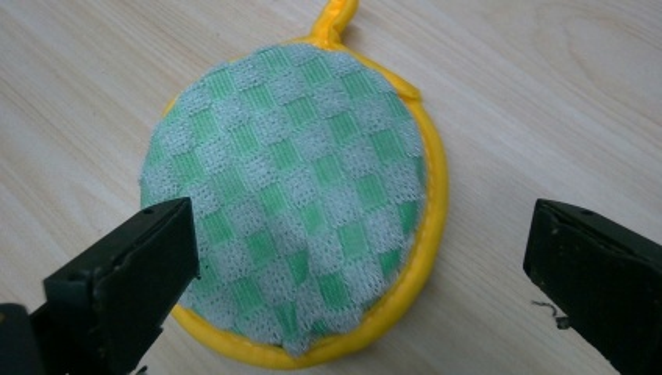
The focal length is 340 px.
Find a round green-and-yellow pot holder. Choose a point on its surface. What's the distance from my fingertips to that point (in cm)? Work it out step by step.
Where the fingertips would meet: pixel (357, 207), depth ≈ 11.2 cm
Round green-and-yellow pot holder: pixel (297, 203), depth ≈ 11.0 cm
Forward = object depth − fingertip depth = 11.0 − 11.2 = -0.2 cm
Right of the fingertips ≈ -2.0 cm
Down from the fingertips ≈ -0.1 cm
Total distance = √(forward² + right² + down²) = √((-0.2)² + (-2.0)² + (-0.1)²) = 2.0 cm
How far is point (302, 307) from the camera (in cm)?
10.4
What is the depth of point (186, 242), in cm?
8.2
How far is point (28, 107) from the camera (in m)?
0.167
